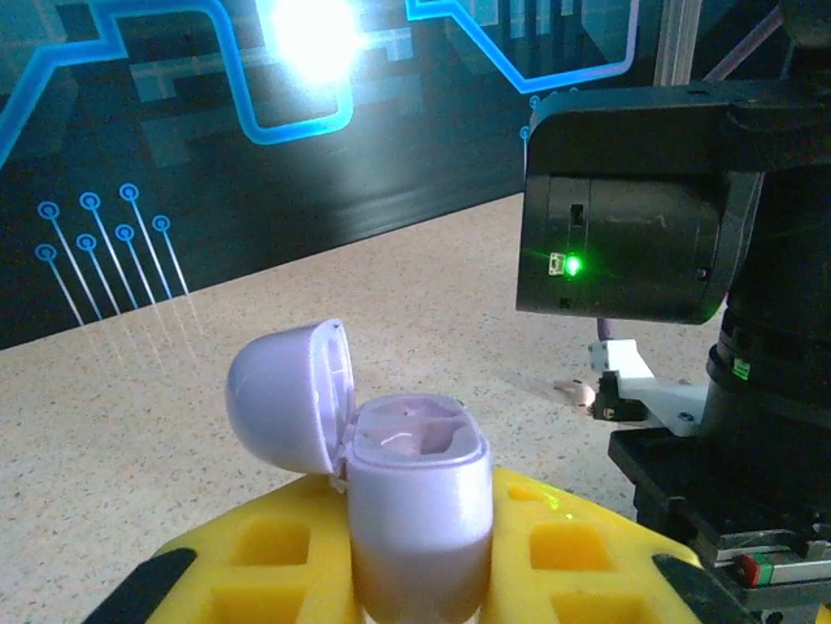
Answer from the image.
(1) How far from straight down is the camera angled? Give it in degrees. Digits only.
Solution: 60
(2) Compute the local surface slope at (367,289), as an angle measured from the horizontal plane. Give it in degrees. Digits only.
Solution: 0
